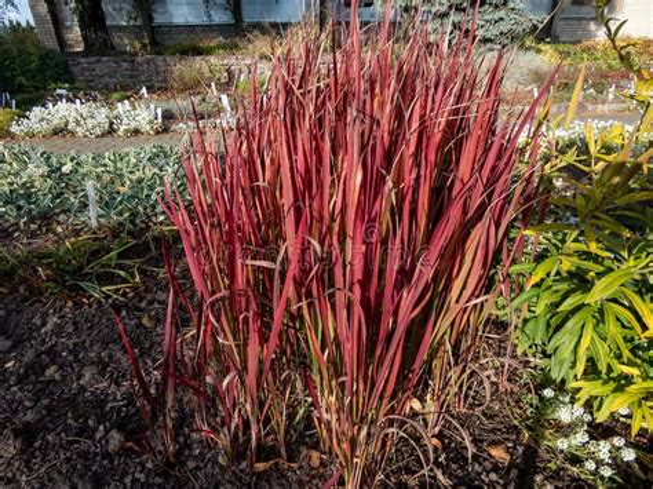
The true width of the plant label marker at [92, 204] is 0.03 m.
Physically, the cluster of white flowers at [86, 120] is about 1.13 m in length.
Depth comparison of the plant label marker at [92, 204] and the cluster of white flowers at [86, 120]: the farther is the cluster of white flowers.
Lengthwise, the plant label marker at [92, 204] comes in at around 0.19 m.
